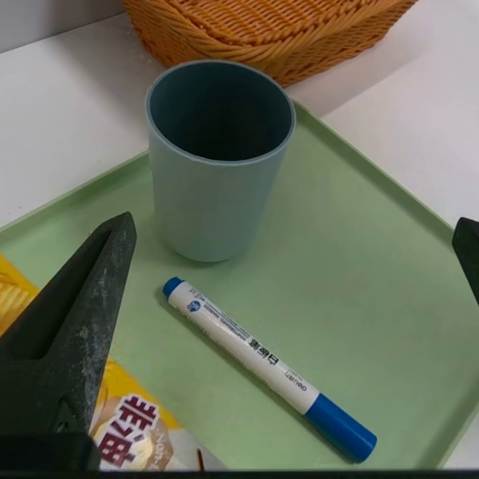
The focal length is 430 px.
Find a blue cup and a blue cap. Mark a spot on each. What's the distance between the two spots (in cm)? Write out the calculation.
Blue cup: at (220, 107), depth ≈ 24.1 cm
Blue cap: at (341, 430), depth ≈ 22.6 cm
Gap across the image ≈ 18.7 cm
Depth gap = 24.1 − 22.6 = 1.5 cm
Straight-line distance = √(gap across the image² + depth gap²) = √(18.7² + 1.5²) = 18.8 cm
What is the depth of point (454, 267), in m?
0.310
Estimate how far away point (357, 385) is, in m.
0.253
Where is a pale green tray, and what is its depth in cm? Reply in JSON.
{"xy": [344, 288], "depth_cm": 28.6}
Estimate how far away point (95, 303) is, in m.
0.092
